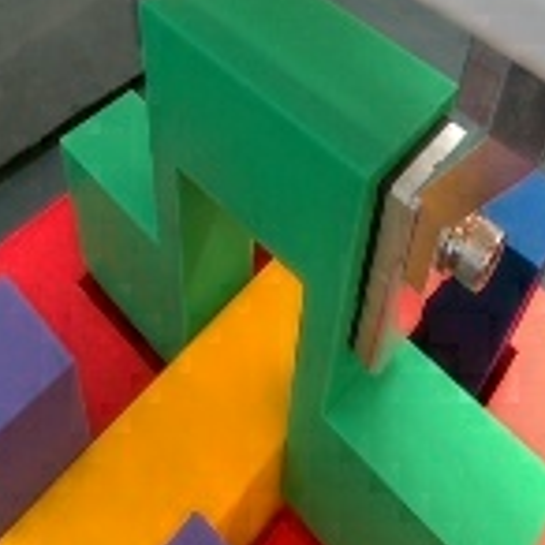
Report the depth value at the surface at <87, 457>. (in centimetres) Close to 14.7 cm.
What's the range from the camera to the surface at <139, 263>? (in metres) The surface at <139, 263> sits about 0.186 m away.
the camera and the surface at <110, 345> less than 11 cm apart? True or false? False.
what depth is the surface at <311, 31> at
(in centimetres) I'd estimate 12.7 cm.
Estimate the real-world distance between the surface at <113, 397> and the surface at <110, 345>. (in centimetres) Close to 1.7 cm.
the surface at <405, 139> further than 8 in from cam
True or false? False.
